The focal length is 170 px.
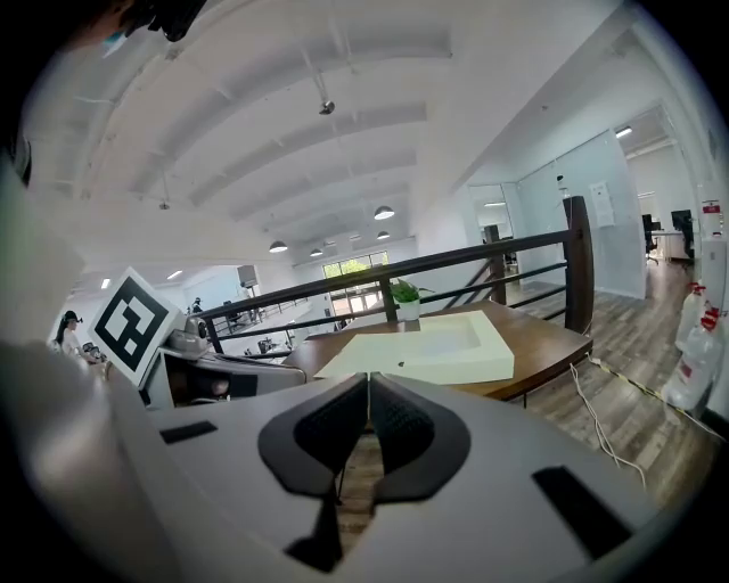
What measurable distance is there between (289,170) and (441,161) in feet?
10.443

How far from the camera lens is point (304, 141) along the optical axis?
261.4 cm

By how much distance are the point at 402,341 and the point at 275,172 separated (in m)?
4.373

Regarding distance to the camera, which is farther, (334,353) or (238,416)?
(334,353)

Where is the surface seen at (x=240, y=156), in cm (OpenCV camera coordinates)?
(-247.8, -258.1, 238.3)

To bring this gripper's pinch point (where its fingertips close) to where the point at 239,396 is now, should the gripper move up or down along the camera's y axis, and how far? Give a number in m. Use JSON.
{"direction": "down", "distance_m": 0.032}

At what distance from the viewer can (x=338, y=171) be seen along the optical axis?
12.024 ft

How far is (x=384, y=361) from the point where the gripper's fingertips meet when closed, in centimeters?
43.9

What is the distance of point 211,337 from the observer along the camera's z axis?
107.3 cm

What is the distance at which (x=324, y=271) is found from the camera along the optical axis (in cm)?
654.7

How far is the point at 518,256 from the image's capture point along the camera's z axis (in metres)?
3.000

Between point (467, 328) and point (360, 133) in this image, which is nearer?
point (467, 328)

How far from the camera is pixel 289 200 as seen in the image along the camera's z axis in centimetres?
423.8

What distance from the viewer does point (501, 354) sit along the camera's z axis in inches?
11.80

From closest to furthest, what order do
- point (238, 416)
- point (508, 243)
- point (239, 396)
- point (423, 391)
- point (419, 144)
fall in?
point (238, 416) → point (423, 391) → point (239, 396) → point (508, 243) → point (419, 144)

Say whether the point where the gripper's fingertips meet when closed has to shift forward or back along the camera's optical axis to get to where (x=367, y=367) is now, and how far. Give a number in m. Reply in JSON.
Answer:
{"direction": "forward", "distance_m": 0.391}

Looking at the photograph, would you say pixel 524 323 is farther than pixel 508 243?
No

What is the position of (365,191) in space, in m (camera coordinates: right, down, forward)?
(-0.114, -2.852, 4.635)

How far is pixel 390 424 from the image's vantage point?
8.1cm

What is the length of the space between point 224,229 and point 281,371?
19.093 ft

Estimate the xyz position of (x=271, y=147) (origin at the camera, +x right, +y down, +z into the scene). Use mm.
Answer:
(-1861, -2726, 2487)

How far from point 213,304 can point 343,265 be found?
4715 millimetres

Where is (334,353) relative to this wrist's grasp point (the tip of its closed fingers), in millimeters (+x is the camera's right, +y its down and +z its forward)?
(-129, 198, 540)

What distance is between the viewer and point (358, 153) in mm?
3220

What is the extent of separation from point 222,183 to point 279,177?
1.327 m

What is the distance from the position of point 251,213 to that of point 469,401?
19.152 ft

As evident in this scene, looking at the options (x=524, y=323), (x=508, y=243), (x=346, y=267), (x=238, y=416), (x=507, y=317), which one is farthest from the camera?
(x=346, y=267)
